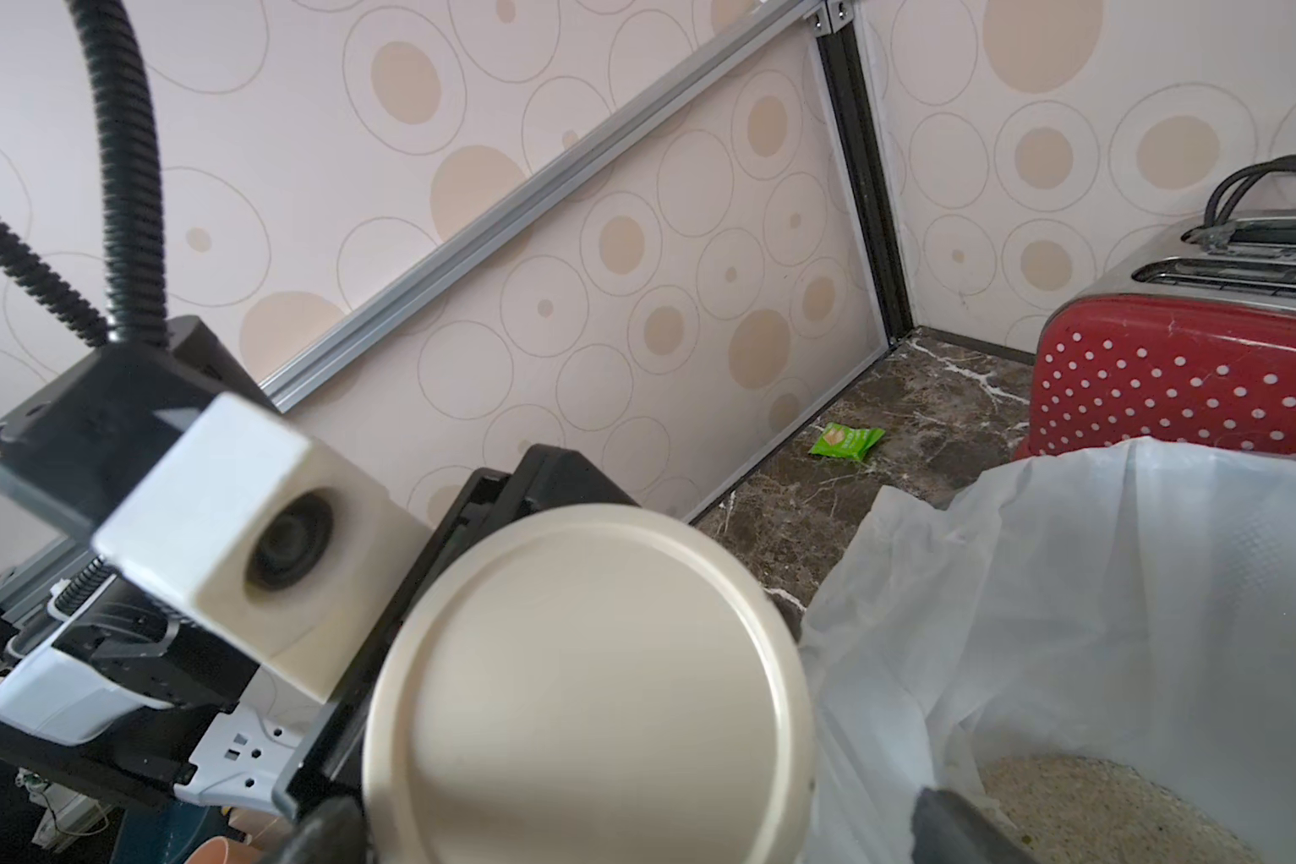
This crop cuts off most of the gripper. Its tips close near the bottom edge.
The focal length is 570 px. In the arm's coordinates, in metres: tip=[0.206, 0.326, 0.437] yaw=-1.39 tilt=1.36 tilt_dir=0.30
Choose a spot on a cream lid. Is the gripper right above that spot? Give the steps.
Cream lid: pixel (585, 744)
Spot straight below the gripper: (643, 826)
Gap right in the image ≈ -0.006 m
Gap up in the image ≈ 0.010 m
Image right, in the arm's axes = (cos(yaw), sin(yaw)) = (cos(-1.39), sin(-1.39)) = (0.180, -0.984)
Image up, in the arm's axes = (-sin(yaw), cos(yaw)) = (0.984, 0.180)
Move = gap right × image right + gap up × image up = -0.006 × (0.180, -0.984) + 0.010 × (0.984, 0.180) = (0.009, 0.008) m
Goal = tip + move = (0.206, 0.326) + (0.009, 0.008) = (0.215, 0.334) m
Length of the move = √(0.009² + 0.008²) = 0.012 m
Lined up (within 0.02 m)? 0.012 < 0.02, so yes
